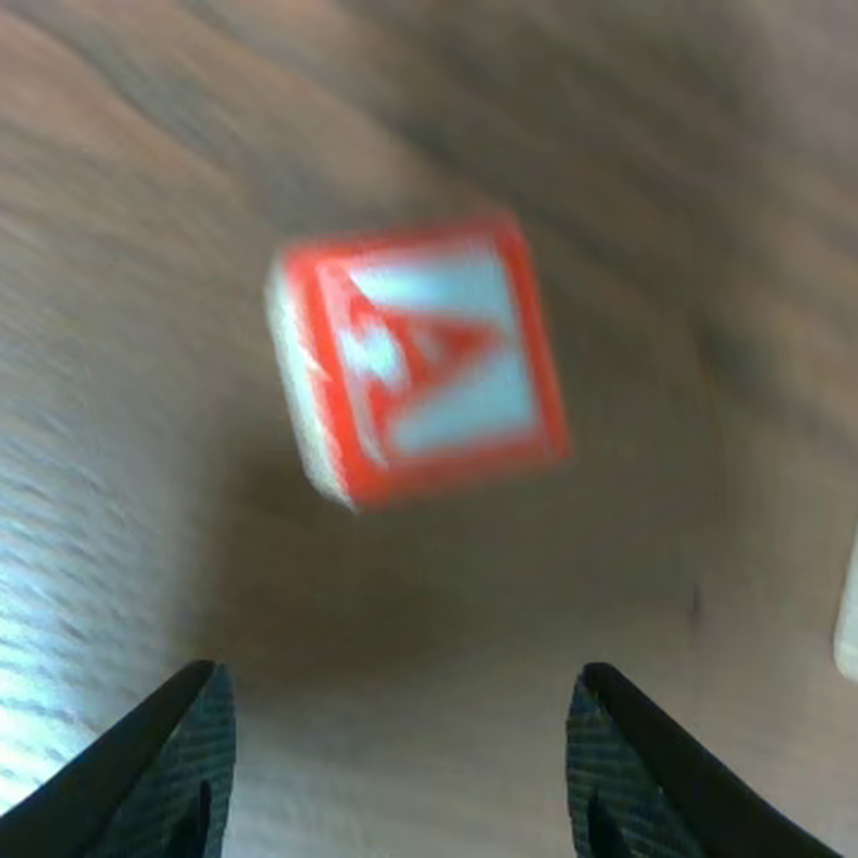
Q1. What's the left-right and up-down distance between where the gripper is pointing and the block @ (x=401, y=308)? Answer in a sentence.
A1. The in-plane displacement between the gripper axis and the block @ (x=401, y=308) amounts to 0cm to the right and 4cm up.

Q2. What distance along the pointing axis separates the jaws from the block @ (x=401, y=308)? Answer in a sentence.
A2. The gripper's remaining advance to be level with the block @ (x=401, y=308) is 2cm.

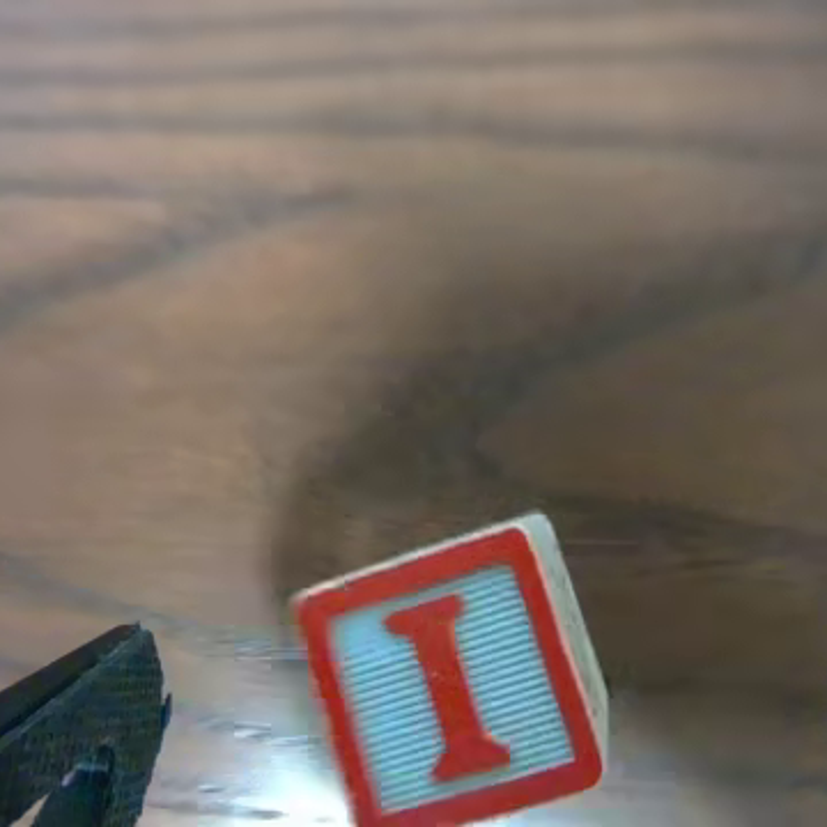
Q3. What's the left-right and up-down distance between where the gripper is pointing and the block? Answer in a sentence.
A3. The in-plane displacement between the gripper axis and the block amounts to 0cm to the left and 1cm up.

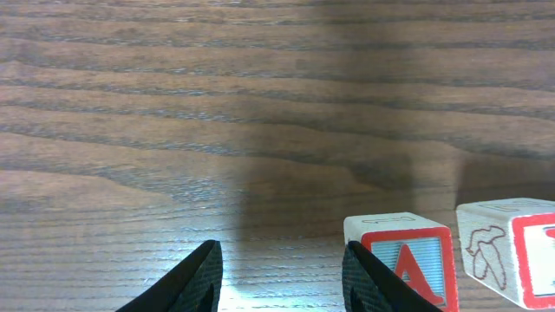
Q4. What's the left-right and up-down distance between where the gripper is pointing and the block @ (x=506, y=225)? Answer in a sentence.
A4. The in-plane displacement between the gripper axis and the block @ (x=506, y=225) amounts to 8cm to the right and 1cm up.

